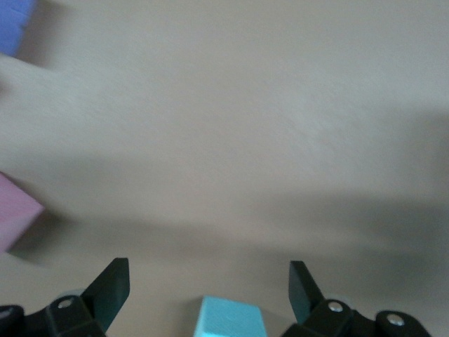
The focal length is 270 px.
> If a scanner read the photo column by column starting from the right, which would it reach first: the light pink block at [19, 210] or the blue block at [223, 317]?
the blue block
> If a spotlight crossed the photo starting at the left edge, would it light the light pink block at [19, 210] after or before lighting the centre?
before
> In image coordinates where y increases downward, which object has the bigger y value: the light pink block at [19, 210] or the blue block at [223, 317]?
the blue block
